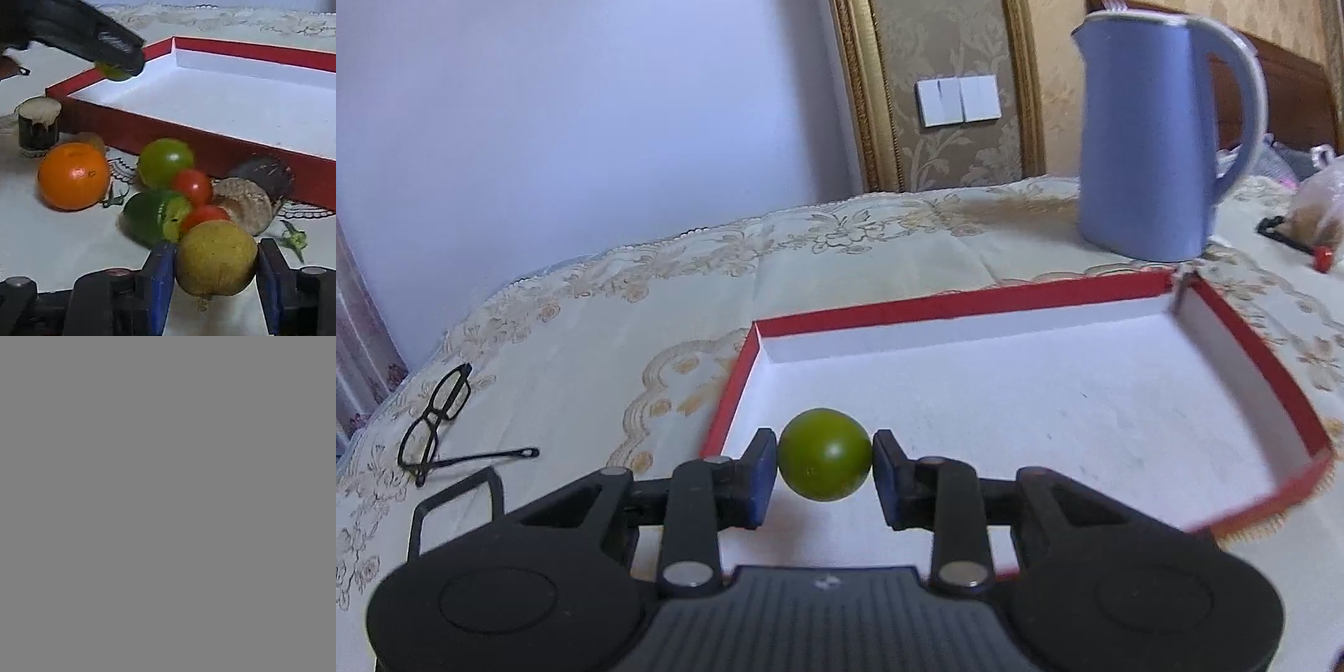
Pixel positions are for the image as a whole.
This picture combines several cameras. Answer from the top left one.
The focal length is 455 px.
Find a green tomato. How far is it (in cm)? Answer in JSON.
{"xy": [167, 161], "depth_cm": 26.7}
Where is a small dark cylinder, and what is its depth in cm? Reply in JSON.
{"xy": [39, 127], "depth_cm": 32.7}
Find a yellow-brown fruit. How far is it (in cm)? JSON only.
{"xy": [217, 257], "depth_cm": 12.8}
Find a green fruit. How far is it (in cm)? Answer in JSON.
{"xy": [153, 215], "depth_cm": 22.3}
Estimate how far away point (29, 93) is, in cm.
45.6
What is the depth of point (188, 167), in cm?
27.0
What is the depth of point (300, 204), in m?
0.261
